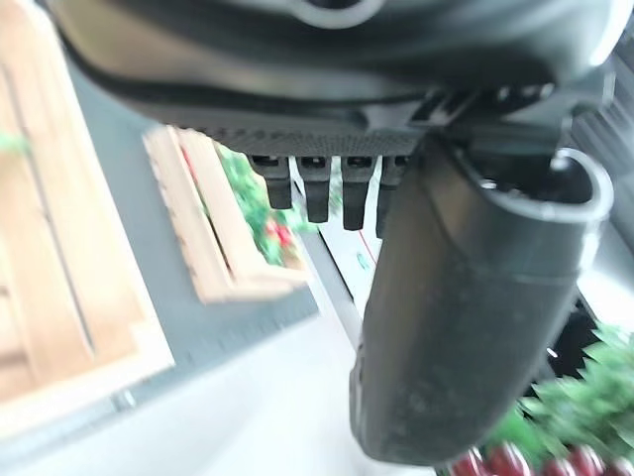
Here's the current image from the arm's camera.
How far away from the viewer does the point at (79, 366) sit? 248 mm
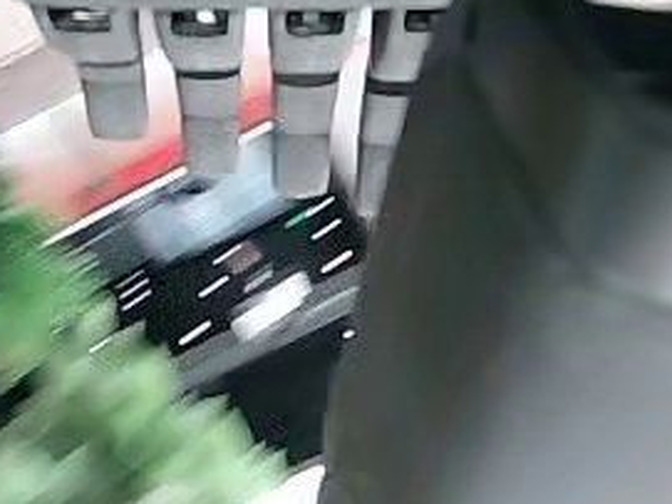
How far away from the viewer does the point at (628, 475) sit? 66 mm
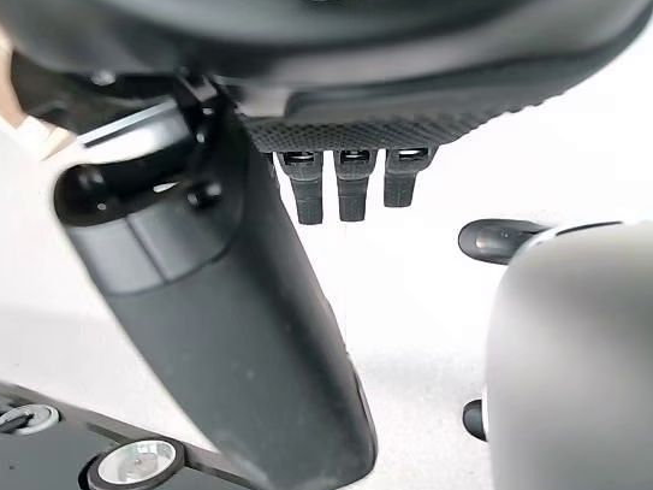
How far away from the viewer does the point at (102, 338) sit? 815 mm
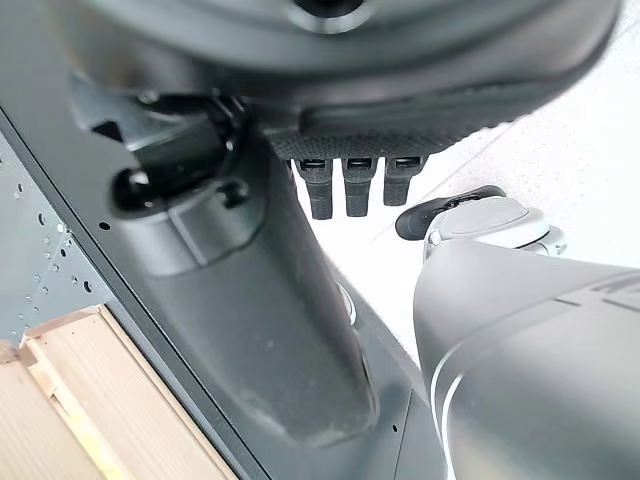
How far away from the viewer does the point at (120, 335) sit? 304 mm
